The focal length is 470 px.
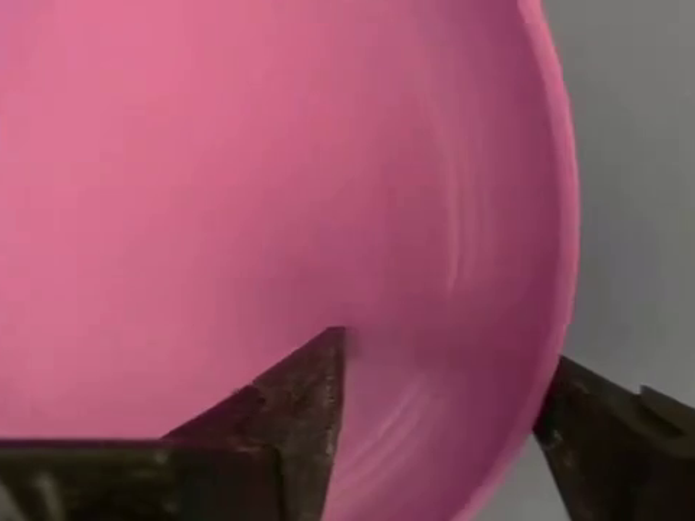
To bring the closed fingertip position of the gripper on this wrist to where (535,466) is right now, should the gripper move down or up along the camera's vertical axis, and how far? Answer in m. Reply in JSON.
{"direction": "down", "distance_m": 0.033}

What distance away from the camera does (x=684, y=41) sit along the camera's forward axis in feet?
0.282

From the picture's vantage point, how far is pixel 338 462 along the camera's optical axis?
0.111 m

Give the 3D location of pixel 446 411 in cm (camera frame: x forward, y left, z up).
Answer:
(9.9, -2.1, -3.3)

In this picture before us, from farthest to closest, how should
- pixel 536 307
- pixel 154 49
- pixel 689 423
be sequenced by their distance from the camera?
1. pixel 154 49
2. pixel 536 307
3. pixel 689 423

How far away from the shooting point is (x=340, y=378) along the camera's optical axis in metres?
0.097

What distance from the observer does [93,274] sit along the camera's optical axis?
11.9cm

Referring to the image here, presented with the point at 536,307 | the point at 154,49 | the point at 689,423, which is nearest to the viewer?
the point at 689,423

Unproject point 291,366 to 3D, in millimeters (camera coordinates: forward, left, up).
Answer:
(83, 10, -19)

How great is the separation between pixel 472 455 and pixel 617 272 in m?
0.050

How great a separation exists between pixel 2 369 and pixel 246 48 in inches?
4.10

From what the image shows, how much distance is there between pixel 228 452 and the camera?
47 mm

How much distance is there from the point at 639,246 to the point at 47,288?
0.140 metres

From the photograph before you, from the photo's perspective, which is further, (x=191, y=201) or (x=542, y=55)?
(x=191, y=201)

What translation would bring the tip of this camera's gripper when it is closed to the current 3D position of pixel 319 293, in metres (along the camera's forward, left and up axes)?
(0.001, 0.025, 0.012)

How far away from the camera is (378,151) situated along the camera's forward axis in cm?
9.9

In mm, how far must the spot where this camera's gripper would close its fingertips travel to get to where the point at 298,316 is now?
30

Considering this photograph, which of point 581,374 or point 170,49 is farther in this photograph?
point 170,49

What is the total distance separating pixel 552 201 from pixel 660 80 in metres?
0.039

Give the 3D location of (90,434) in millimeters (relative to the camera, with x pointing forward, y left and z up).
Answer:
(128, 68, -46)

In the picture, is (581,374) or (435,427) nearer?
(581,374)

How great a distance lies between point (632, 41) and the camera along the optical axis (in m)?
0.088

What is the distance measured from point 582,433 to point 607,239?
0.044m

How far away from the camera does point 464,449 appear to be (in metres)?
0.093

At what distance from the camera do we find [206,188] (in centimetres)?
10.9

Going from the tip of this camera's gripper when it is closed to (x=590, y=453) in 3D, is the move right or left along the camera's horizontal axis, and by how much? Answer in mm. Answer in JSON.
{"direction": "right", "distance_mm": 20}

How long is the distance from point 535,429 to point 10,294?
12.9 centimetres
